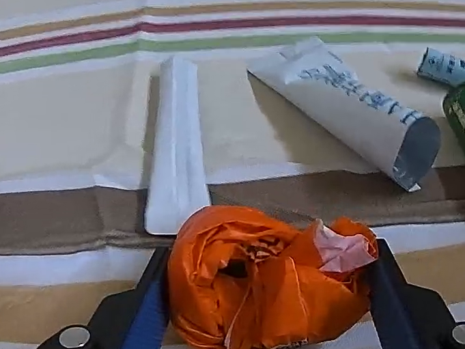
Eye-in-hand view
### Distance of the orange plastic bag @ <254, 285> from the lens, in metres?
Approximately 0.094 metres.

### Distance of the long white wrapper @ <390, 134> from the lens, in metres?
Approximately 0.139 metres.

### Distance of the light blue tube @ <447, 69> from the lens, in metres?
Approximately 0.195 metres.

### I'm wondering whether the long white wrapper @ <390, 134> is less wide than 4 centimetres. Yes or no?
yes

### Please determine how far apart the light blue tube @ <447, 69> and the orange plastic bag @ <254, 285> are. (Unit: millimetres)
Roughly 155 millimetres in a straight line.

